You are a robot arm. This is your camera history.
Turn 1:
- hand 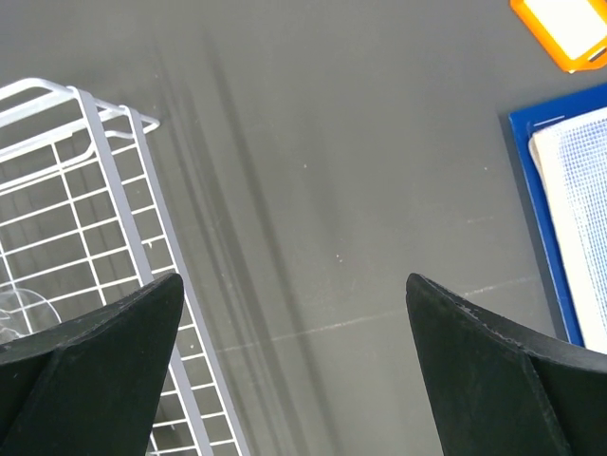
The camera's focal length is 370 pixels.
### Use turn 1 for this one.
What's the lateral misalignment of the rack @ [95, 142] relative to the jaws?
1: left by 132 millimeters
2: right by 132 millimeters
1: left by 132 millimeters

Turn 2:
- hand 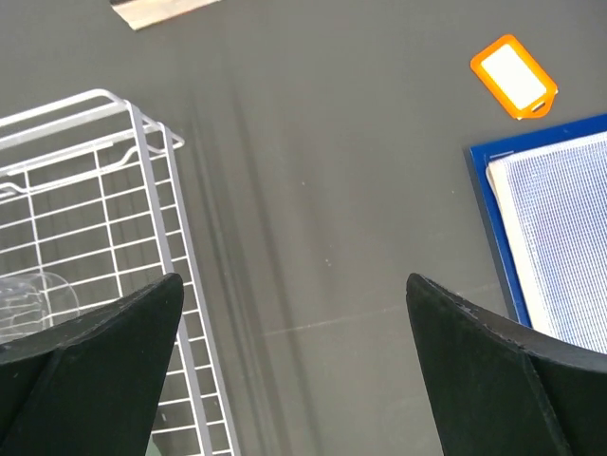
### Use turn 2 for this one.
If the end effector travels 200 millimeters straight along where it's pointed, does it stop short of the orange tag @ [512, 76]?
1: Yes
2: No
1: Yes

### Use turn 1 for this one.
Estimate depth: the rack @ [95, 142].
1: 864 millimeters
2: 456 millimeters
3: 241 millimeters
3: 241 millimeters

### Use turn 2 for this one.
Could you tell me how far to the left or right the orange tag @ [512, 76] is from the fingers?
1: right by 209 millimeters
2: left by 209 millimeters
1: right by 209 millimeters

